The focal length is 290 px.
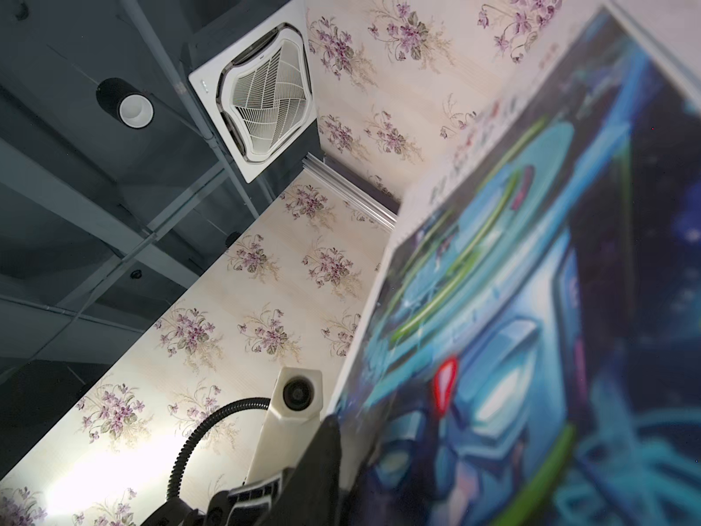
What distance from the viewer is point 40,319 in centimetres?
221.1

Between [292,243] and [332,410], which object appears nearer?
[332,410]

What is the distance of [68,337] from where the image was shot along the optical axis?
245.1 cm

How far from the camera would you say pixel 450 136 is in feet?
1.964

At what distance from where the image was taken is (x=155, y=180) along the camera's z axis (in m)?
2.677

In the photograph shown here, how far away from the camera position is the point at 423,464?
6.9 cm

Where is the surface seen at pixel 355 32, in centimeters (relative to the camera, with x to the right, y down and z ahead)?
(1.4, -42.5, 57.7)

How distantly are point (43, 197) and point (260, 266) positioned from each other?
176.9cm

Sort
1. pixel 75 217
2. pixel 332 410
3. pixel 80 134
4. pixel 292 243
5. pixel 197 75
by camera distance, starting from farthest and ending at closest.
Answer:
1. pixel 80 134
2. pixel 75 217
3. pixel 197 75
4. pixel 292 243
5. pixel 332 410

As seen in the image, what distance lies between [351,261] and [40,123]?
2.436 m

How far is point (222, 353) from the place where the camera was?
78.2 centimetres

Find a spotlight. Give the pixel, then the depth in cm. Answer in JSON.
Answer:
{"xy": [133, 108], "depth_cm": 153.8}

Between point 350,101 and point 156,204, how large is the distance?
2457 mm

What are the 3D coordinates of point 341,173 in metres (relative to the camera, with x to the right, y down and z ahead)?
(-0.024, -0.273, 0.967)

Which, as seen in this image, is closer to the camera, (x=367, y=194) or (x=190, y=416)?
(x=190, y=416)

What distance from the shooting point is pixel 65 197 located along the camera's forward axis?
190.7cm

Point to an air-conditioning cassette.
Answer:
(264, 104)

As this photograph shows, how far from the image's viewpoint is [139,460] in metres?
0.707

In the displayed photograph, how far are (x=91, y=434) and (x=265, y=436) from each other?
2.561 feet
